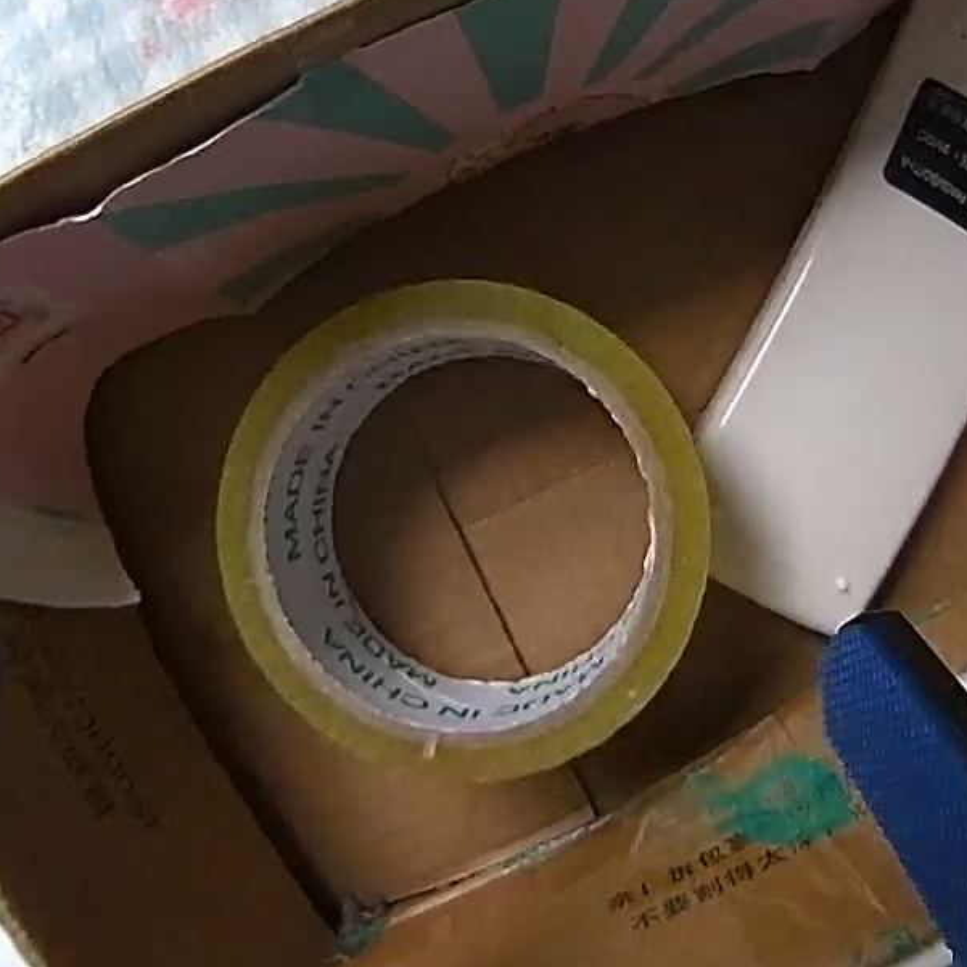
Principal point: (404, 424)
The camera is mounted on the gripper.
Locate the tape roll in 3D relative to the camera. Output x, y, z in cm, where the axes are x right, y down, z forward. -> -0.6, 7.2, 18.8
